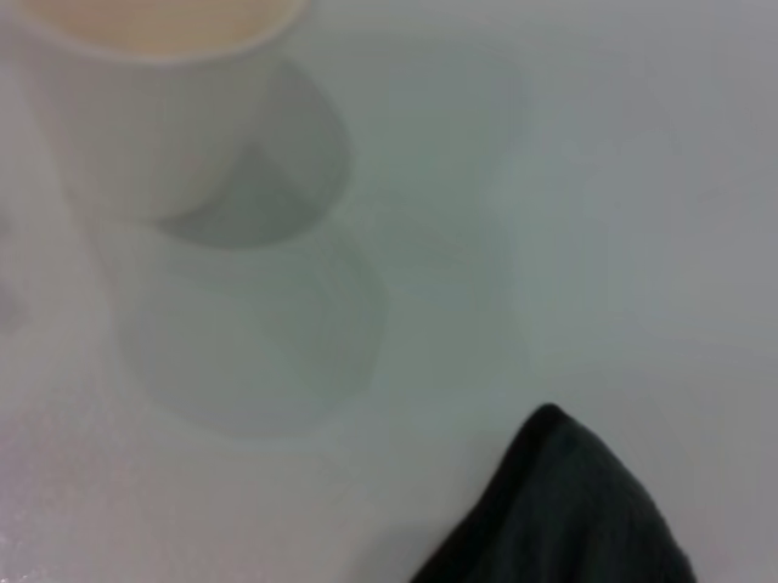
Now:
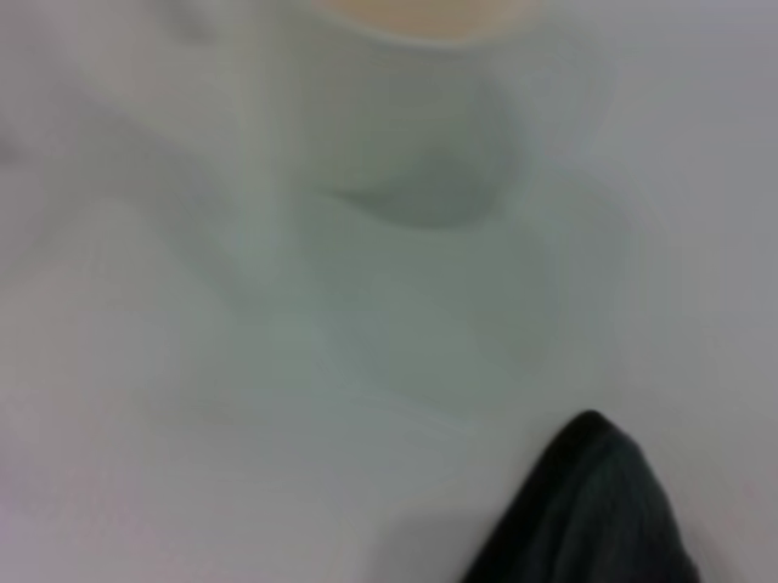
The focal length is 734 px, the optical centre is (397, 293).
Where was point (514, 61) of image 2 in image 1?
[351, 70]
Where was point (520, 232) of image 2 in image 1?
[367, 242]
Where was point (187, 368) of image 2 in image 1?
[4, 424]
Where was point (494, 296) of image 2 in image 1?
[342, 311]
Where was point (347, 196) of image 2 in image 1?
[176, 223]
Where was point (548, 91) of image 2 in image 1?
[388, 98]
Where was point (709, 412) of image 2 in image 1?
[570, 403]
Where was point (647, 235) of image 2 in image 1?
[498, 232]
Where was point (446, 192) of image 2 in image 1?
[286, 209]
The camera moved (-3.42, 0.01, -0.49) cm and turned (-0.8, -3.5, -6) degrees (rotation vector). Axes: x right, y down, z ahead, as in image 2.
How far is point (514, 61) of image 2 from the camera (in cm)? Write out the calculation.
In image 1: (351, 70)
Lens distortion: small
Without the rotation = (351, 70) rotated by (0.8, 3.5, 6) degrees = (420, 58)
Parallax in x = 420 - 514 = -94 px
Pixels from centre = 420 - 397 = 23 px
Depth = (focal length · move right - pixels from centre · move ahead) / parallax = (734 · (-3.42) - 23 · (-0.49)) / (-94) = (-2510.28 - (-11.27)) / (-94) = -2499.01 / (-94) = 26.6 cm
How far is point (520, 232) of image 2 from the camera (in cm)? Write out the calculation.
In image 1: (367, 242)
Lens distortion: small
Without the rotation = (367, 242) rotated by (0.8, 3.5, 6) degrees = (418, 231)
Parallax in x = 418 - 520 = -102 px
Pixels from centre = 418 - 397 = 21 px
Depth = (focal length · move right - pixels from centre · move ahead) / parallax = (734 · (-3.42) - 21 · (-0.49)) / (-102) = (-2510.28 - (-10.29)) / (-102) = -2499.99 / (-102) = 24.5 cm
